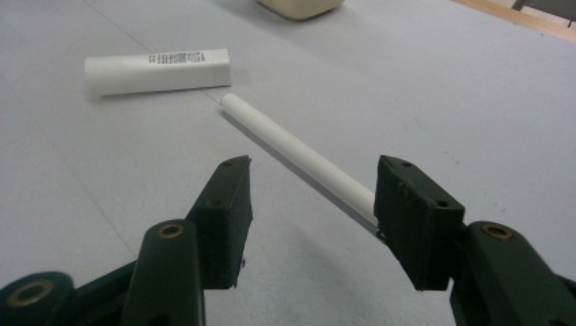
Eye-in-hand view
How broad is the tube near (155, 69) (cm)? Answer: 2.4 centimeters
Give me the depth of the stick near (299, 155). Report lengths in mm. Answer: It's about 164 millimeters away.
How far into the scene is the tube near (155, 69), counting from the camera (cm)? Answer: It's about 18.7 centimeters away.
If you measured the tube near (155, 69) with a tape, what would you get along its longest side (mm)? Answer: 88 millimeters end to end.
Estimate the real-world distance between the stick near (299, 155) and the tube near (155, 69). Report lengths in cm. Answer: I'd say 10.8 centimeters.
